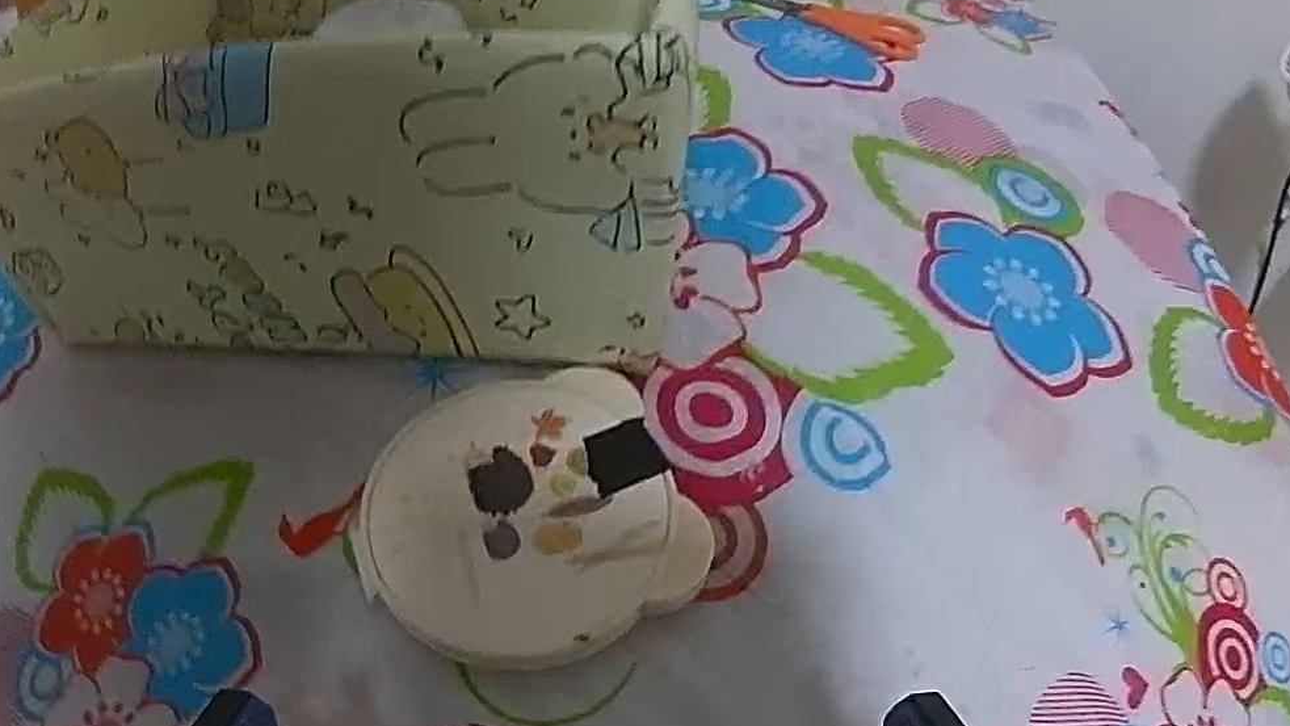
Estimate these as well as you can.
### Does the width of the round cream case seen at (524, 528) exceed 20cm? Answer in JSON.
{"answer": false}

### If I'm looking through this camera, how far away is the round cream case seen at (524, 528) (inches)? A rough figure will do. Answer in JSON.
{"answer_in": 7}

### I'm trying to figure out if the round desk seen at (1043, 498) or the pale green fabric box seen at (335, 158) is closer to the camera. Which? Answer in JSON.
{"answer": "pale green fabric box"}

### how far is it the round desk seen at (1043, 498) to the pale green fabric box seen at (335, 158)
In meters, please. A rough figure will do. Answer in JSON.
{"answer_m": 0.20}

